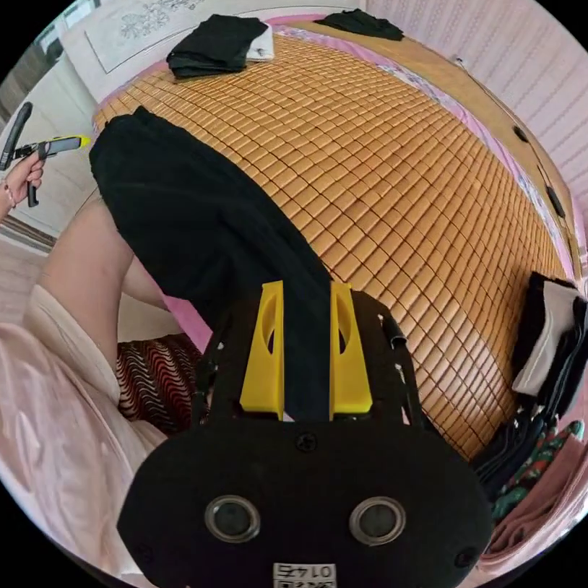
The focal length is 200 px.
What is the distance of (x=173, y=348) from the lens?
46.7 cm

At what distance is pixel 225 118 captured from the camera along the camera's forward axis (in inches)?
12.21

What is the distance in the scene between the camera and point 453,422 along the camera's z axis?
231 millimetres

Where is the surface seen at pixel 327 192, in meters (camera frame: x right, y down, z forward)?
(0.050, -0.155, 0.285)

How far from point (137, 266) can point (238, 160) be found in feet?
1.12

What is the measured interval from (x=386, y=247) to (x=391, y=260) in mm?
21

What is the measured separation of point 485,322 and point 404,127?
0.44 meters

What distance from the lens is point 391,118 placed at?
32.0 cm

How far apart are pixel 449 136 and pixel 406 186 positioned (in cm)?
27.7

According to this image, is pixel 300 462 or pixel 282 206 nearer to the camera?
pixel 300 462

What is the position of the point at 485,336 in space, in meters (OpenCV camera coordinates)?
(0.330, 0.080, 0.250)

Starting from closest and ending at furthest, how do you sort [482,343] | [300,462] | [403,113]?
[300,462] < [482,343] < [403,113]

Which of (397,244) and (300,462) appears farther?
(397,244)

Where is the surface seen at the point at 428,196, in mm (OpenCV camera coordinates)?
(240, -173, 288)

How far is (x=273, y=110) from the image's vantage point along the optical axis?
0.32 meters

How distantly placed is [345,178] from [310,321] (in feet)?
0.76

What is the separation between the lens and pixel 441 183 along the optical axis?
29.3 centimetres

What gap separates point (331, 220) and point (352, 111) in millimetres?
297

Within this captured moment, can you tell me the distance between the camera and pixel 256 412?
61 millimetres

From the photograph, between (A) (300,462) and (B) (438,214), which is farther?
(B) (438,214)

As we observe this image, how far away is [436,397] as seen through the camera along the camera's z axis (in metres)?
0.24

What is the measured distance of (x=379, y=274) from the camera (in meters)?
0.27

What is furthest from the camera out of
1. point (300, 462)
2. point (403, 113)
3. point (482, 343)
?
point (403, 113)
